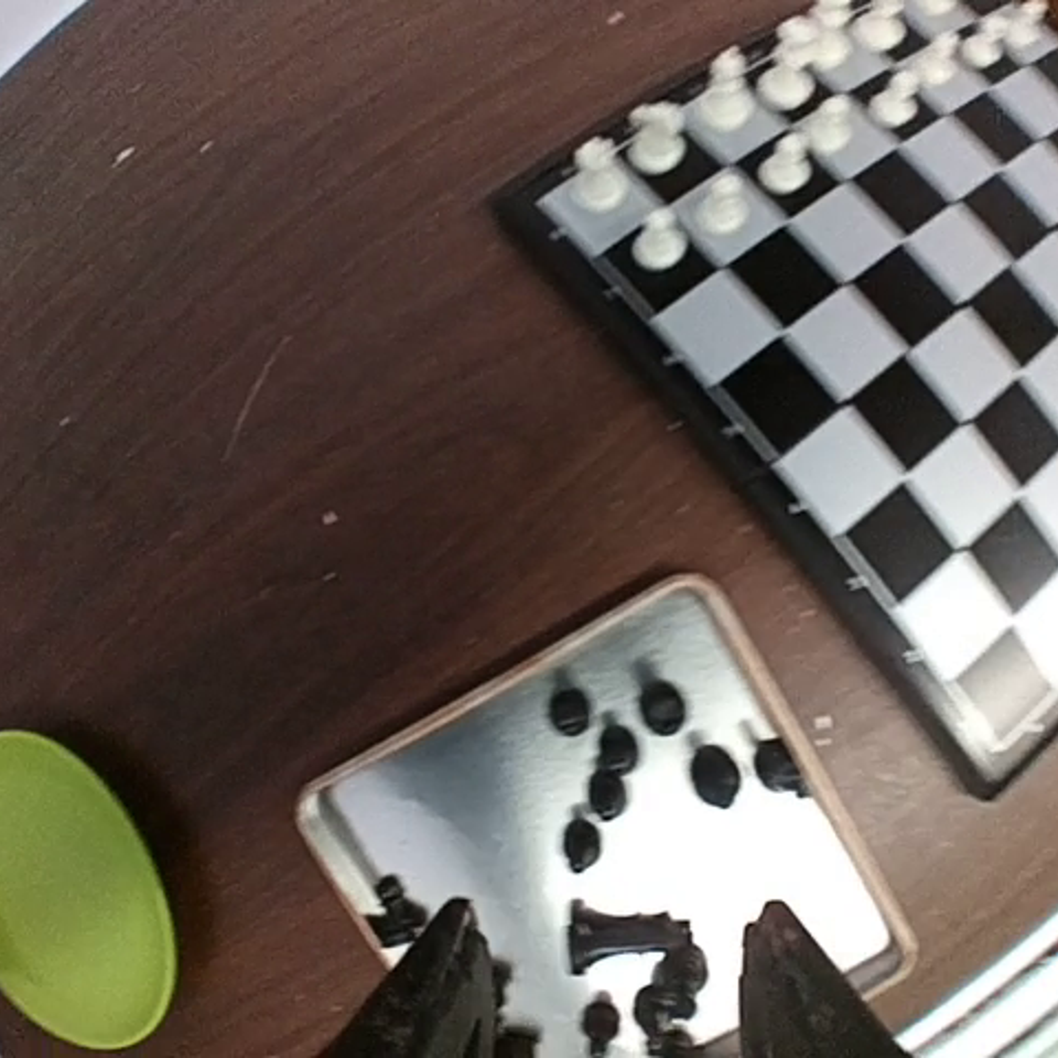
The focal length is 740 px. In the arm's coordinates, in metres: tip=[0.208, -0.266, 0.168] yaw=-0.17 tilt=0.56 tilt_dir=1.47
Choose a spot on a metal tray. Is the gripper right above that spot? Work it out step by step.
Metal tray: at (459, 805)
Spot straight below the gripper: (635, 764)
Offset right in the image ~ -0.062 m
Offset up in the image ~ -0.017 m
Image right, in the arm's axes = (cos(yaw), sin(yaw)) = (cos(-0.17), sin(-0.17)) = (0.986, -0.169)
Image up, in the arm's axes = (-sin(yaw), cos(yaw)) = (0.169, 0.986)
Move = offset right * image right + offset up * image up = -0.062 * (0.986, -0.169) + (-0.017) * (0.169, 0.986) = (-0.064, -0.006) m
Target = tip + move = (0.208, -0.266) + (-0.064, -0.006) = (0.144, -0.272) m
Length of the move = sqrt((-0.064)**2 + (-0.006)**2) = 0.064 m
Lined up (within 0.02 m)? 0.064 >= 0.02, so no
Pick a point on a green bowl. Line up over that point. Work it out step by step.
Green bowl: at (56, 893)
Spot straight below the gripper: (635, 764)
Offset right in the image ~ -0.262 m
Offset up in the image ~ -0.082 m
Image right, in the arm's axes = (cos(yaw), sin(yaw)) = (cos(-0.17), sin(-0.17)) = (0.986, -0.169)
Image up, in the arm's axes = (-sin(yaw), cos(yaw)) = (0.169, 0.986)
Move = offset right * image right + offset up * image up = -0.262 * (0.986, -0.169) + (-0.082) * (0.169, 0.986) = (-0.272, -0.037) m
Target = tip + move = (0.208, -0.266) + (-0.272, -0.037) = (-0.064, -0.303) m
Length of the move = sqrt((-0.272)**2 + (-0.037)**2) = 0.275 m
Lined up before the move (within 0.02 m)? 0.275 >= 0.02, so no
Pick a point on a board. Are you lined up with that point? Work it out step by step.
Board: at (988, 362)
Spot straight below the gripper: (635, 764)
Offset right in the image ~ 0.128 m
Offset up in the image ~ 0.139 m
Image right, in the arm's axes = (cos(yaw), sin(yaw)) = (cos(-0.17), sin(-0.17)) = (0.986, -0.169)
Image up, in the arm's axes = (-sin(yaw), cos(yaw)) = (0.169, 0.986)
Move = offset right * image right + offset up * image up = 0.128 * (0.986, -0.169) + 0.139 * (0.169, 0.986) = (0.150, 0.115) m
Target = tip + move = (0.208, -0.266) + (0.150, 0.115) = (0.358, -0.151) m
Length of the move = sqrt(0.150**2 + 0.115**2) = 0.189 m
Lined up (within 0.02 m)? 0.189 >= 0.02, so no
